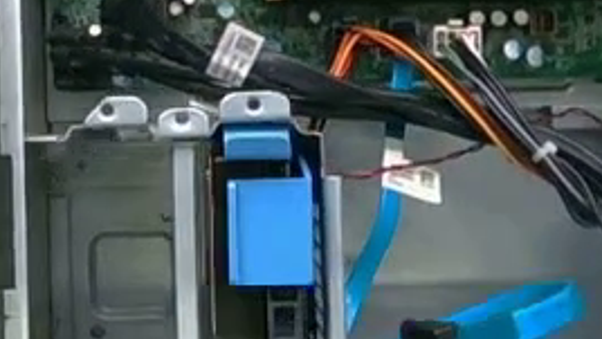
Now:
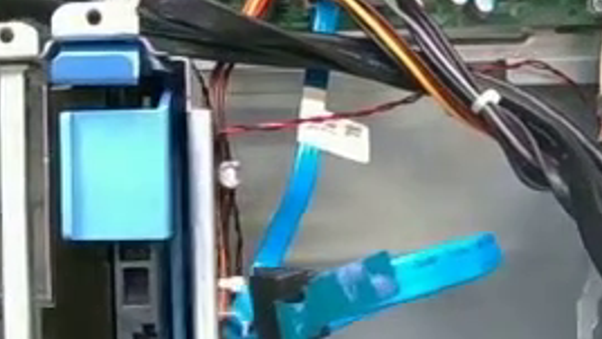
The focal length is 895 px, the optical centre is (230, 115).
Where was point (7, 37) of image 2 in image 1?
[182, 119]
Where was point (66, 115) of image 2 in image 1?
[231, 184]
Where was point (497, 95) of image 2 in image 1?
[554, 146]
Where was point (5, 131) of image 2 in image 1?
[179, 196]
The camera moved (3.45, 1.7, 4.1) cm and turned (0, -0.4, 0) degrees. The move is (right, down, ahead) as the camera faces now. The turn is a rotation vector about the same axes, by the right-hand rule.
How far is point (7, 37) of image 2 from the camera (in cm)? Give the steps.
Same point in image 1: (182, 119)
Lens distortion: small
Corrected for the turn = (182, 119) rotated by (0, 0.4, 0) degrees = (188, 119)
Disparity in x = 188 − 7 = 181 px
Pixels from centre = 188 − 230 = -42 px
Depth = (focal length × move right − pixels from centre × move ahead) / disparity = (895 × 3.45 − (-42) × 4.1) / 181 = (3087.75 − (-172.2)) / 181 = 3259.95 / 181 = 18.0 cm
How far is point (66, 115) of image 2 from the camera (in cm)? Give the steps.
Same point in image 1: (231, 184)
Lens distortion: small
Corrected for the turn = (231, 184) rotated by (0, 0.4, 0) degrees = (237, 184)
Disparity in x = 237 − 66 = 171 px
Pixels from centre = 237 − 230 = 7 px
Depth = (focal length × move right − pixels from centre × move ahead) / disparity = (895 × 3.45 − 7 × 4.1) / 171 = (3087.75 − 28.7) / 171 = 3059.05 / 171 = 17.9 cm
